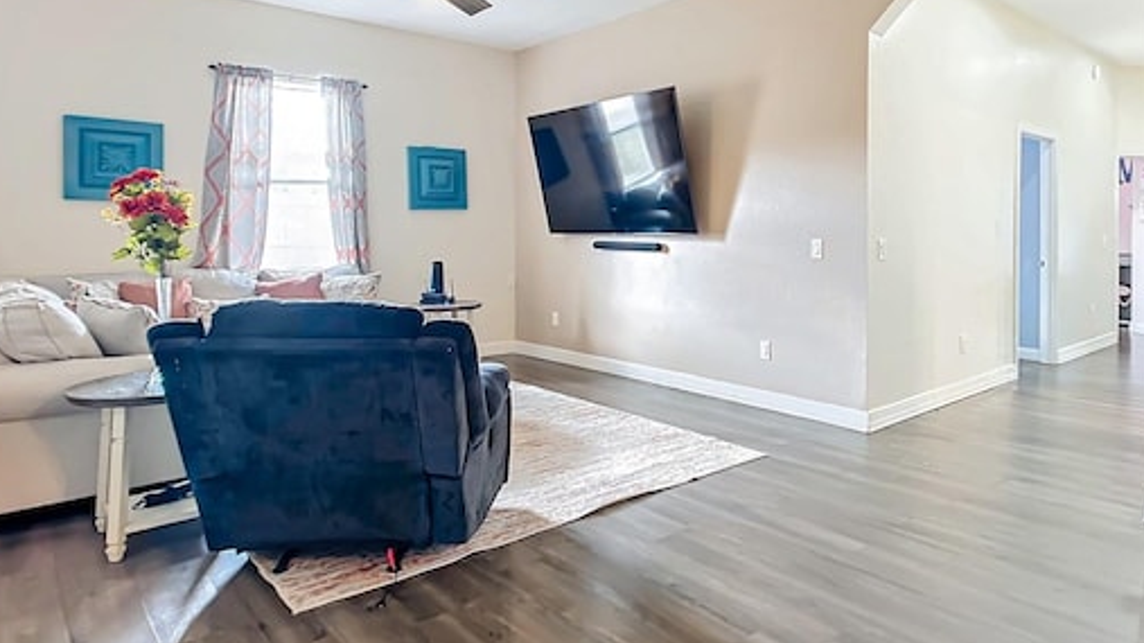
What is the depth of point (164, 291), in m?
3.074
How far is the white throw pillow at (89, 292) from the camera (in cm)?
440.6
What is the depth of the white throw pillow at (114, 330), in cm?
339.6
